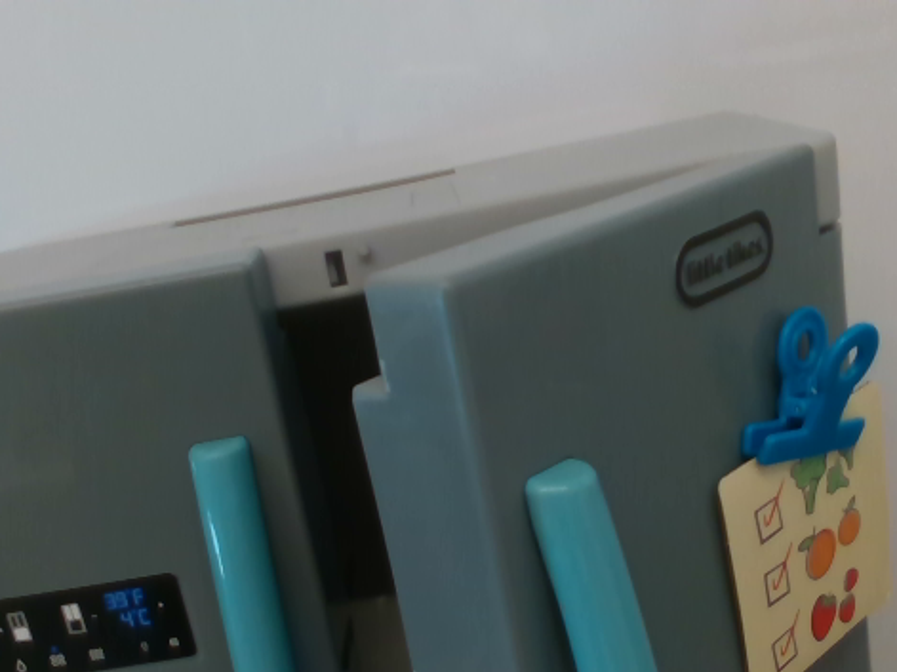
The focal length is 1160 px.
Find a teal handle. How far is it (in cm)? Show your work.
Position in the image: (258, 650)
Endpoints: (232, 669), (292, 657)
Size in pixels = sqrt((292 - 232)^2 + (669 - 657)^2) = 61 px
Real size ≈ 1.8 cm
Distance from the camera = focal length * real size / size in pixels = 1160 * 1.8 / 61 = 34.2 cm
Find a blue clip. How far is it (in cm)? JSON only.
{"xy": [812, 391], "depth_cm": 33.4}
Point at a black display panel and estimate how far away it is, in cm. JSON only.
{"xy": [50, 634], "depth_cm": 36.1}
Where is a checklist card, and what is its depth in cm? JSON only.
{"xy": [804, 553], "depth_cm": 34.3}
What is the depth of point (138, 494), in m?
0.350
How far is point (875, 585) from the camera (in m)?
0.368
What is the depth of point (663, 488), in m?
0.304
